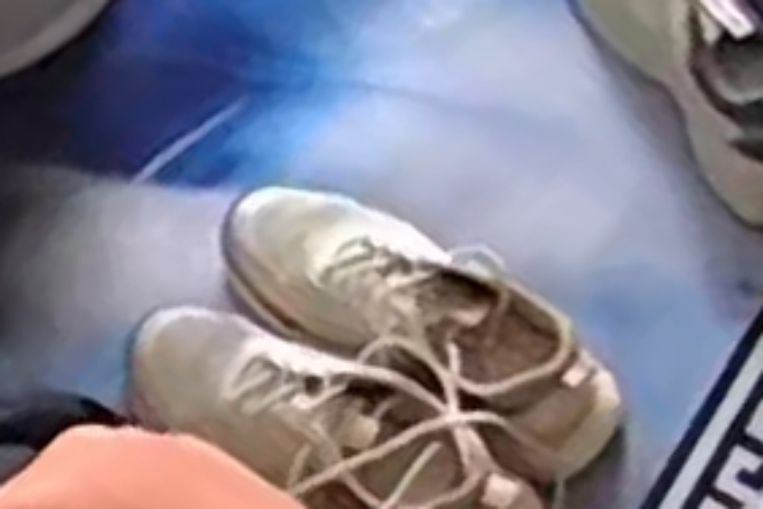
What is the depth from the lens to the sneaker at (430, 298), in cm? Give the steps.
Edge pixels: (228, 209), (616, 434)
Physical span across the view ≈ 29.2 cm
Apparent span = √((616 - 228)² + (434 - 209)²) = 449 px
Focal length ≈ 1810 px
Distance = focal length × physical span / apparent span = 1810 × 29.2 / 449 = 117.7 cm
